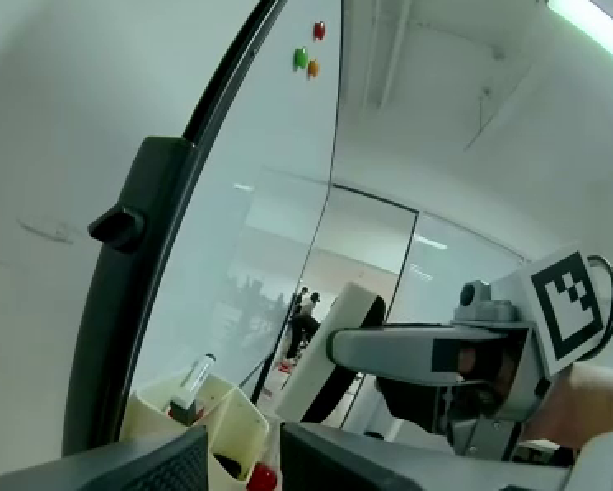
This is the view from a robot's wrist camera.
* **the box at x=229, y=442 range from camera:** 0.2 m
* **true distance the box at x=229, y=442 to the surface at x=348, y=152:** 2.7 m
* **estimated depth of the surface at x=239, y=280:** 0.3 m
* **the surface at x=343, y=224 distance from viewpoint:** 3.0 m
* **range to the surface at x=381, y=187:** 2.5 m
